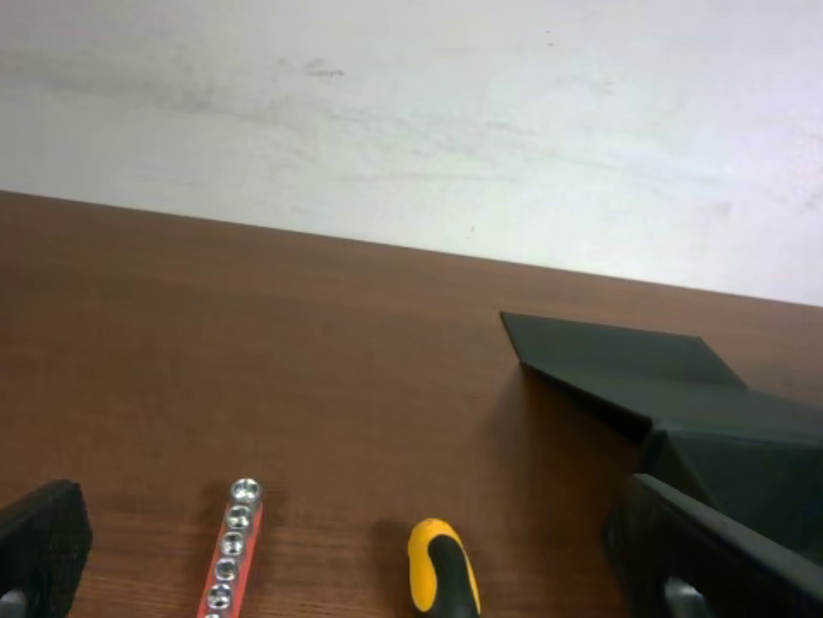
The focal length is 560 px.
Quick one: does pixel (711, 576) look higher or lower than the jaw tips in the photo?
lower
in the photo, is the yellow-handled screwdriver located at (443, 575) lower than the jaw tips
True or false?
true
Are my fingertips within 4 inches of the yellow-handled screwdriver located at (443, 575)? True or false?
false
